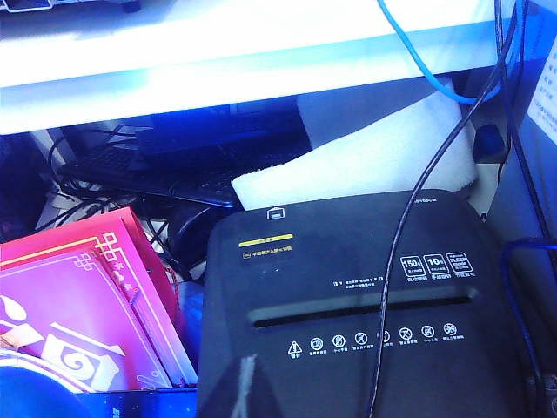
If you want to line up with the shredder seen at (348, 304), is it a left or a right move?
Right

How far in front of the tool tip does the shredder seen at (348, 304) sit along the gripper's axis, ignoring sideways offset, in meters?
0.23 m

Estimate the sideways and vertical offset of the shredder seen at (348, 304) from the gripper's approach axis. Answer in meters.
Right: 0.07 m, then down: 0.21 m

